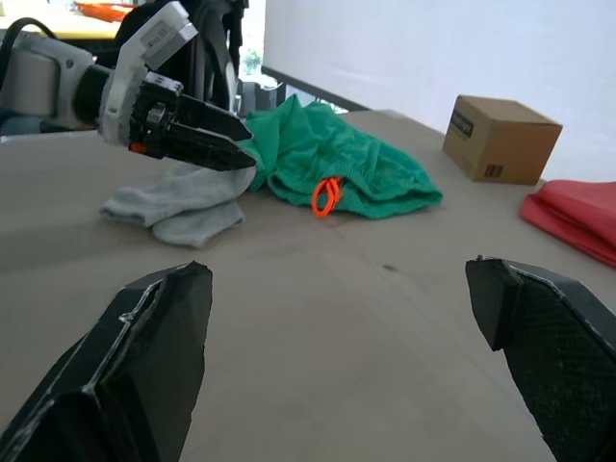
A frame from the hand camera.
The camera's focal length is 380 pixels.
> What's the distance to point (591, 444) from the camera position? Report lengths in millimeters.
Around 63 millimeters.
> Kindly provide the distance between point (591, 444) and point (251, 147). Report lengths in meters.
0.428 meters or so.
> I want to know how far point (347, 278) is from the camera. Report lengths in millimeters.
Around 327 millimeters.
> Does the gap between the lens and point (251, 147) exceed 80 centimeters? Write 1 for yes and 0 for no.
0
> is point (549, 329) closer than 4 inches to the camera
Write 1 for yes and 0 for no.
1
